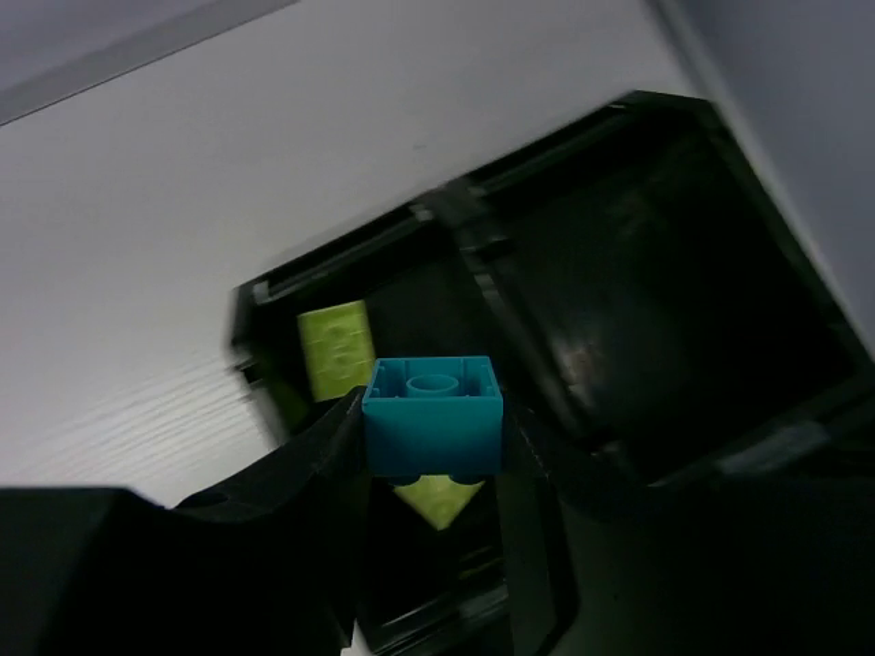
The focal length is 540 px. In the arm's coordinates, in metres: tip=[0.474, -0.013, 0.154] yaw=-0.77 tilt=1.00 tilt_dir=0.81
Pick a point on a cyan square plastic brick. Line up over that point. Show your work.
Cyan square plastic brick: at (431, 412)
Going straight down, the gripper lands at: (432, 401)
Gap right in the picture ≈ 0.001 m
Gap up in the picture ≈ -0.004 m
Picture right, in the arm's axes = (cos(yaw), sin(yaw)) = (cos(-0.77), sin(-0.77)) = (0.718, -0.696)
Picture up, in the arm's axes = (-sin(yaw), cos(yaw)) = (0.696, 0.718)
Move = gap right · picture right + gap up · picture up = 0.001 · (0.718, -0.696) + (-0.004) · (0.696, 0.718) = (-0.002, -0.004) m
Goal = tip + move = (0.474, -0.013) + (-0.002, -0.004) = (0.472, -0.017) m
Length of the move = √((-0.002)² + (-0.004)²) = 0.004 m
Lined up before moving (within 0.02 m)? 0.004 < 0.02, so yes
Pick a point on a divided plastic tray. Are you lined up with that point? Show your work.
Divided plastic tray: at (656, 261)
Going straight down, the gripper lands at: (432, 401)
Gap right in the picture ≈ 0.123 m
Gap up in the picture ≈ 0.079 m
Picture right, in the arm's axes = (cos(yaw), sin(yaw)) = (cos(-0.77), sin(-0.77)) = (0.718, -0.696)
Picture up, in the arm's axes = (-sin(yaw), cos(yaw)) = (0.696, 0.718)
Move = gap right · picture right + gap up · picture up = 0.123 · (0.718, -0.696) + 0.079 · (0.696, 0.718) = (0.143, -0.029) m
Goal = tip + move = (0.474, -0.013) + (0.143, -0.029) = (0.617, -0.042) m
Length of the move = √(0.143² + (-0.029)²) = 0.146 m
Lined up (within 0.02 m)? 0.146 ≥ 0.02, so no
